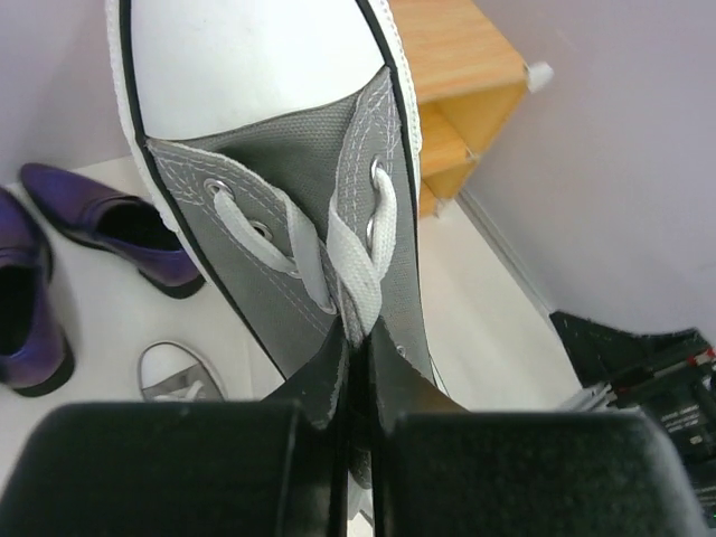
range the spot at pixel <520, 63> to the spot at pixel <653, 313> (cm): 45.1
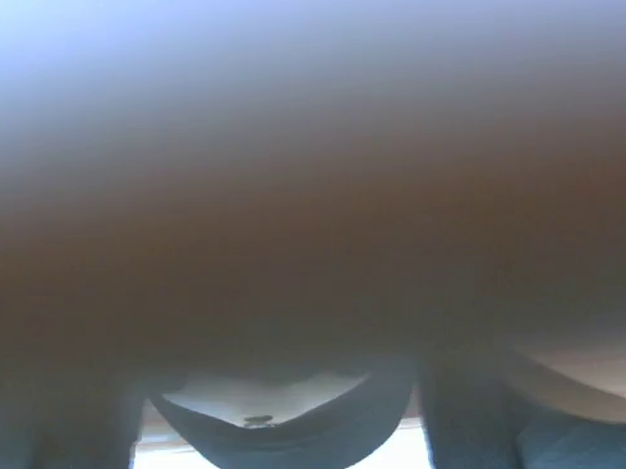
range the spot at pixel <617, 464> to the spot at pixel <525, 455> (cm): 1.7
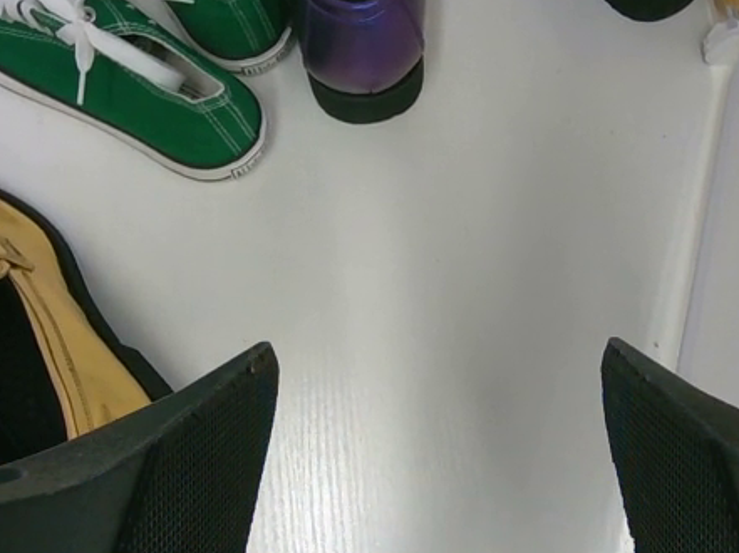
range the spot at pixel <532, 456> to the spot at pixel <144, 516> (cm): 32.4
